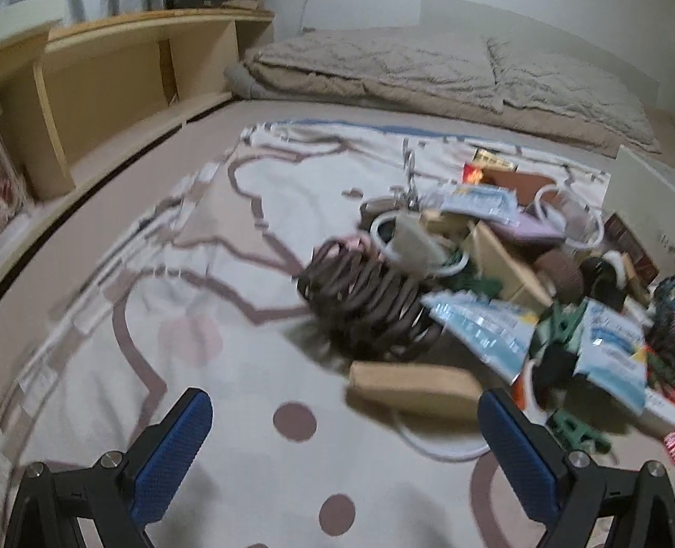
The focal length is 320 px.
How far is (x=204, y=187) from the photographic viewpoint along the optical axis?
1.018ft

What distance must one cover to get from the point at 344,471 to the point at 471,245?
0.183m

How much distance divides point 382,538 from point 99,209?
0.484 m

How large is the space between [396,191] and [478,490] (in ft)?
1.024

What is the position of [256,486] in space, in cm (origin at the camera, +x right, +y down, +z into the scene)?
(-3.9, 9.9, 12.3)

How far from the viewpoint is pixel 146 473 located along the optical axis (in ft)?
0.192

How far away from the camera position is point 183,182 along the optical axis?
33.7cm

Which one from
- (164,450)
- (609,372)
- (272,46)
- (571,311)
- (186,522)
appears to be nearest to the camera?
(164,450)

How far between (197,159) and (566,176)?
59.1cm

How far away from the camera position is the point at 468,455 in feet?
0.448

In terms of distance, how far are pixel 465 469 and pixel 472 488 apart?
1.1 cm

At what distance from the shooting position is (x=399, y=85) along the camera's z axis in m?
0.691

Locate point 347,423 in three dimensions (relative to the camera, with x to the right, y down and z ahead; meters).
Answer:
(0.005, 0.077, 0.152)

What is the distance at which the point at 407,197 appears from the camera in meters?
0.291

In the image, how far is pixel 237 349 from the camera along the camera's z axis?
181 millimetres

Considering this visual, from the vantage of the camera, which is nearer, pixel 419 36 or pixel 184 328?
pixel 184 328

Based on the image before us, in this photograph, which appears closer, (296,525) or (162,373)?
(296,525)

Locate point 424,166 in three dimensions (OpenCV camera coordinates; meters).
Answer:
(0.116, -0.146, 0.403)

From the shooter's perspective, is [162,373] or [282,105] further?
[282,105]

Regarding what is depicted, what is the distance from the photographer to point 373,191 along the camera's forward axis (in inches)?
14.03

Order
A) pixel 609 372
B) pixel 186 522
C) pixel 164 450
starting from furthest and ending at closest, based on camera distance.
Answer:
1. pixel 609 372
2. pixel 186 522
3. pixel 164 450

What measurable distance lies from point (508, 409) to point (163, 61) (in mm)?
1137

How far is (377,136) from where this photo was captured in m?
0.450
